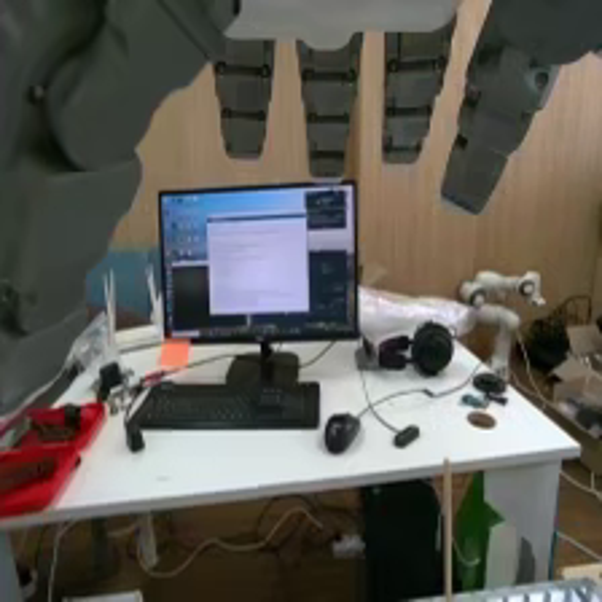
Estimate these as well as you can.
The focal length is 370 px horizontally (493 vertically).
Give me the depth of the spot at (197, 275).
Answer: 101.8 centimeters
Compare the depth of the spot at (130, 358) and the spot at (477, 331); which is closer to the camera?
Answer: the spot at (130, 358)
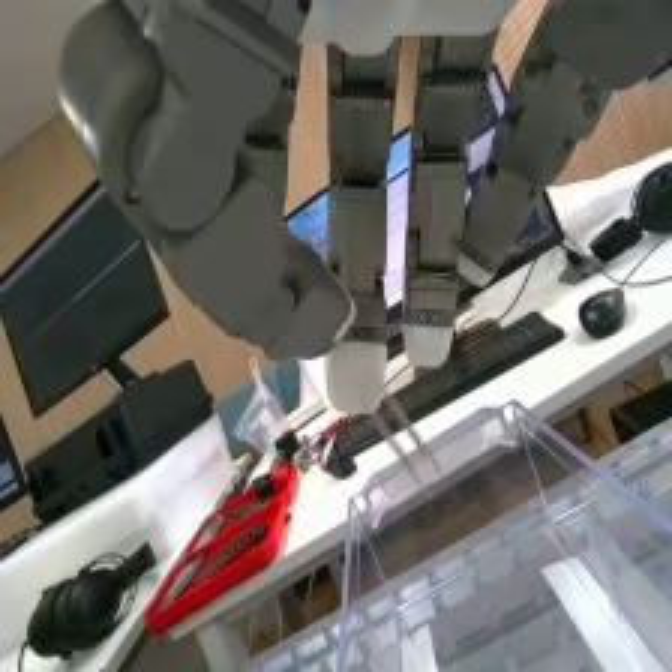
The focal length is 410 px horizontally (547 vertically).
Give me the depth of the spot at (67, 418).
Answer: 269.6 centimeters
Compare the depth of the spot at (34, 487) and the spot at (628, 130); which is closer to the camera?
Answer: the spot at (34, 487)
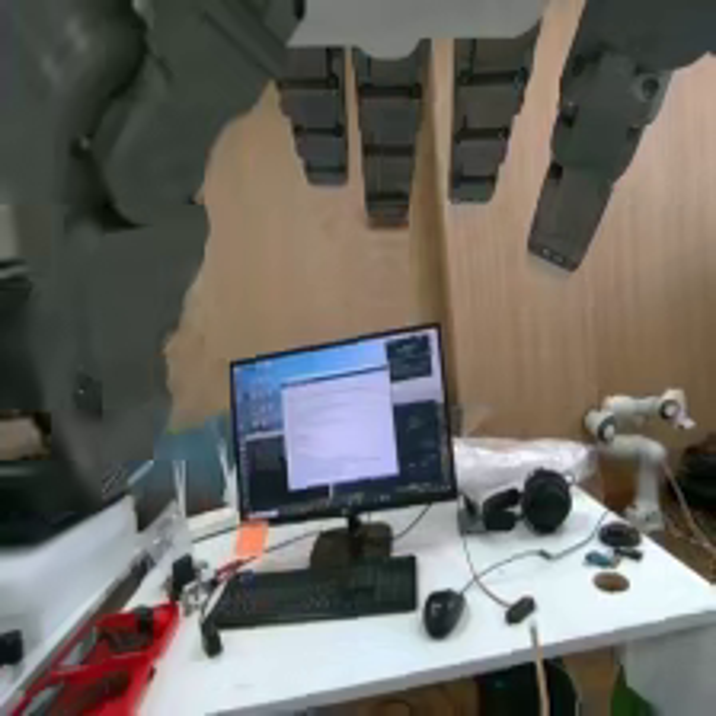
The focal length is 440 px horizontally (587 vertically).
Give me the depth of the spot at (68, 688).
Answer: 77.9 centimeters
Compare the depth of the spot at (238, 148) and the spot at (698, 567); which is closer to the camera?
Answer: the spot at (698, 567)
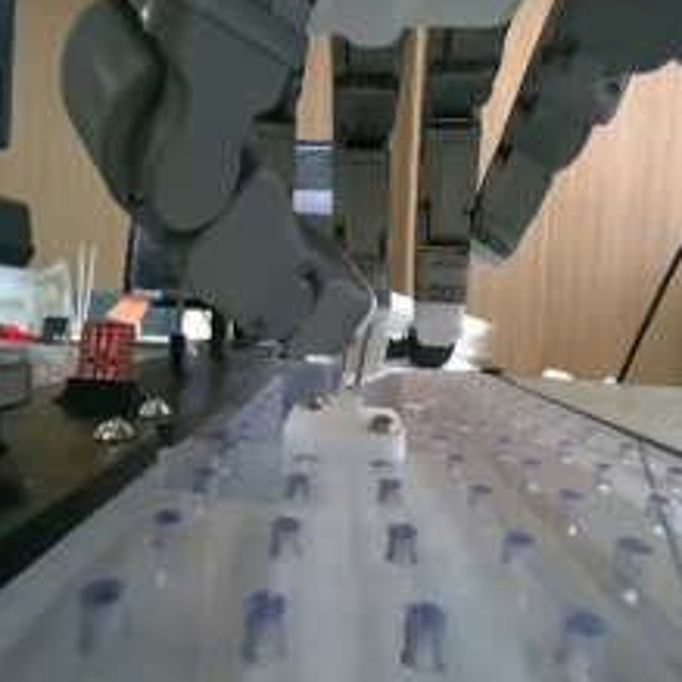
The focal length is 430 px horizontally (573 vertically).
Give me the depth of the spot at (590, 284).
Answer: 271.9 centimeters
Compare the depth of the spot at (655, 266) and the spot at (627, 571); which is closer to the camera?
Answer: the spot at (627, 571)
